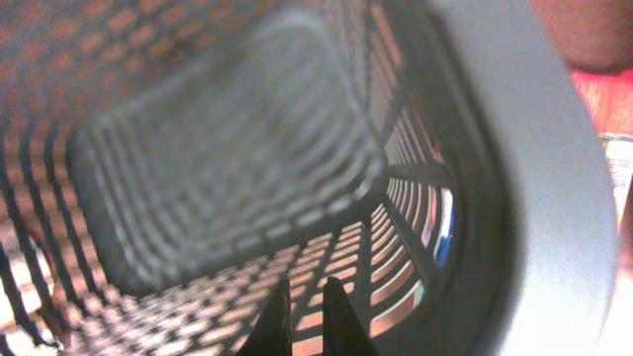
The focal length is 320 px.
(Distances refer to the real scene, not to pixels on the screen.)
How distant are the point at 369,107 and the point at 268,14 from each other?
159mm

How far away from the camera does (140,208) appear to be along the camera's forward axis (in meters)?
0.405

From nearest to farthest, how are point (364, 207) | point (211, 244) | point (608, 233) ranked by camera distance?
point (608, 233), point (364, 207), point (211, 244)

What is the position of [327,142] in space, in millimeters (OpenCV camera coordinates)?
(16, -37, 351)

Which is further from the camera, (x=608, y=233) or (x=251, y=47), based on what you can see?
(x=251, y=47)

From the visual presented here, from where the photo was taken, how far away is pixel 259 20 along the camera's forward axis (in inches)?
14.50

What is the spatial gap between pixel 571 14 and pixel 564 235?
34.1cm

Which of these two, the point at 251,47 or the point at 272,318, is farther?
the point at 251,47

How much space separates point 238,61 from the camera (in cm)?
37.2

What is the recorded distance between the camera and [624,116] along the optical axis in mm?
265

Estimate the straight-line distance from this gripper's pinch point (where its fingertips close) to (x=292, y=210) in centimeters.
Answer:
26.6

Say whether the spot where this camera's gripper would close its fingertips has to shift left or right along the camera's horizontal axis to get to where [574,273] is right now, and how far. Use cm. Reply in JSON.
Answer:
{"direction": "right", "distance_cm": 5.3}

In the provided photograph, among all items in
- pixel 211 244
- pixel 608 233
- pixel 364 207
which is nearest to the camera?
pixel 608 233

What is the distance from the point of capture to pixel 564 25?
11.72 inches

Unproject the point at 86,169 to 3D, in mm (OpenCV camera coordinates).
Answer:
(-299, -10, 419)

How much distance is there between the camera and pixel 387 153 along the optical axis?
33.6 centimetres

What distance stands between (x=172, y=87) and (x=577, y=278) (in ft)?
1.357

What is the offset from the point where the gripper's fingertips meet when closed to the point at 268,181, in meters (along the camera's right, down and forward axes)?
(-0.051, -0.030, 0.267)

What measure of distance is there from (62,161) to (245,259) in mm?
276

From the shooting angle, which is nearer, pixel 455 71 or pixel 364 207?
pixel 455 71

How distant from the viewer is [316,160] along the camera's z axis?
1.158 feet

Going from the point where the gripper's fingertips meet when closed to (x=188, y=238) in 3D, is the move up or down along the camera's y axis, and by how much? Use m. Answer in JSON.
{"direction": "down", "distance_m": 0.041}

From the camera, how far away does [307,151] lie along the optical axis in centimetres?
35.3

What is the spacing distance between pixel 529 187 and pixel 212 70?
36.9cm

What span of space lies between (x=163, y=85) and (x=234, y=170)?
0.466ft

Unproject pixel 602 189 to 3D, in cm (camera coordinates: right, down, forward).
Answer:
(5.8, 0.3, 6.3)

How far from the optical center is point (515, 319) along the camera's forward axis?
0.066 m
